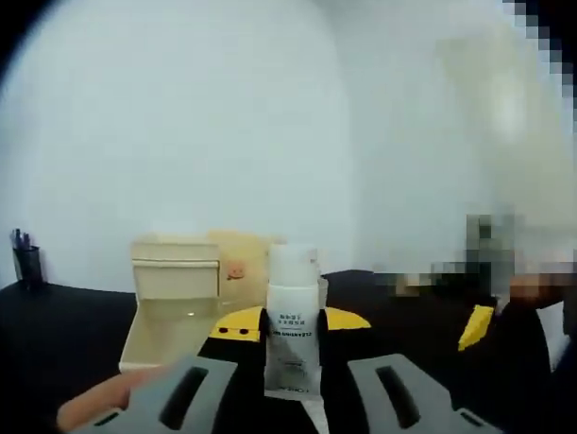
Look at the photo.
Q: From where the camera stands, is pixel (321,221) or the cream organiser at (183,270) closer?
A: The cream organiser at (183,270)
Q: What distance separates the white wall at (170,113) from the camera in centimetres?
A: About 40.4 centimeters
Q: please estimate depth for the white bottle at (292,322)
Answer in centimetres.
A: About 10.1 centimeters
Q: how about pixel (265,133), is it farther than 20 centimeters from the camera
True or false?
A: True
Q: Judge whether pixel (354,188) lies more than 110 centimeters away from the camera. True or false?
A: False
